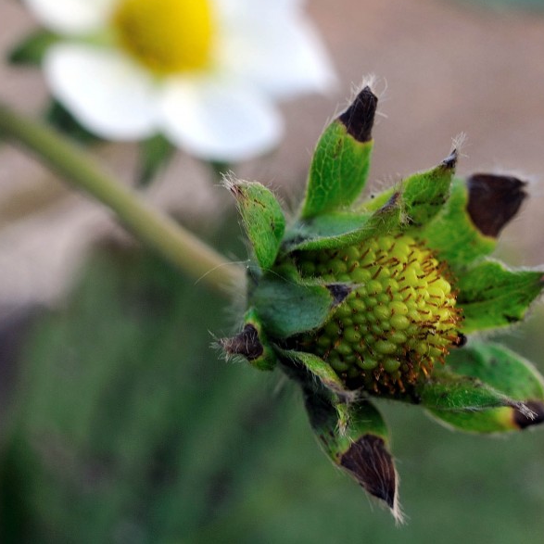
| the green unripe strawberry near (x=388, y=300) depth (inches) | 4 |
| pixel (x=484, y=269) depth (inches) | 4 |
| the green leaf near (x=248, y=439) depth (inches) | 6 |
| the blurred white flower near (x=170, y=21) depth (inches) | 5 |
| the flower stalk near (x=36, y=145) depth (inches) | 5 |
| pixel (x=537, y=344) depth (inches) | 6 |
